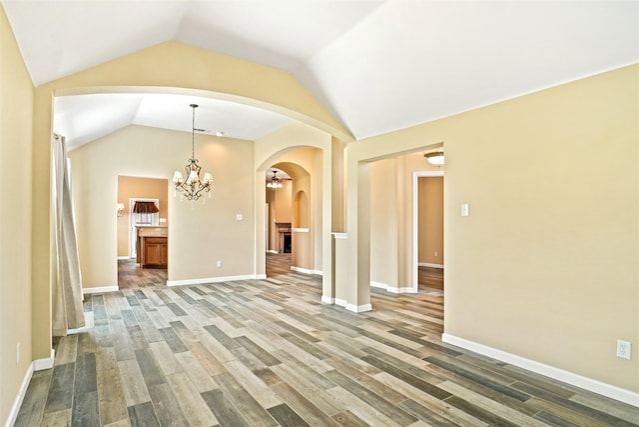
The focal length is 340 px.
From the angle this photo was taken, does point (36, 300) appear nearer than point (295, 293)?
Yes

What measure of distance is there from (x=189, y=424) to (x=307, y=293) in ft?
13.7

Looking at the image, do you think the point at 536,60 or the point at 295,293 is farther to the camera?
the point at 295,293

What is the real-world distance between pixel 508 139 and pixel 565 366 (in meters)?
2.01

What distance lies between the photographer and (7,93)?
6.67 ft

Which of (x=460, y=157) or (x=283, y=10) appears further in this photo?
(x=460, y=157)

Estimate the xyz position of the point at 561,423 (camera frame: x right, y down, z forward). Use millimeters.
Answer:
(1572, 1361, 2213)

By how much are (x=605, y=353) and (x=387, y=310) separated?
9.14 ft

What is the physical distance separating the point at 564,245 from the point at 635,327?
2.33 ft

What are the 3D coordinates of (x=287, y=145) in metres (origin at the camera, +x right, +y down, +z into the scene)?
(-0.64, -1.33, 6.68)

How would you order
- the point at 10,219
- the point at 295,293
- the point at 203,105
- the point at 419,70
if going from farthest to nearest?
the point at 295,293
the point at 203,105
the point at 419,70
the point at 10,219

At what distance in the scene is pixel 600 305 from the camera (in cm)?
263

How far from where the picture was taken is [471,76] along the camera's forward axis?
3.17 m

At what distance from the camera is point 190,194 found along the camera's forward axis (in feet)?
23.2

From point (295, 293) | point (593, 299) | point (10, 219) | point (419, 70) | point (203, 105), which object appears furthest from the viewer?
point (295, 293)

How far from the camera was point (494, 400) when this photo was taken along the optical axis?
250 cm

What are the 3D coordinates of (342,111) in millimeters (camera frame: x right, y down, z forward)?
(314, -1363, 4562)

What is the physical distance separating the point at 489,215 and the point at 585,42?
1.56 metres

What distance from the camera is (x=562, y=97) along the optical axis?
2.84m

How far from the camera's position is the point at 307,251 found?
905cm

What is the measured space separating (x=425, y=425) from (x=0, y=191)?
2899mm

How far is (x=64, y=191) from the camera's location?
4152mm

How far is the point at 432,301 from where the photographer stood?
18.6 feet
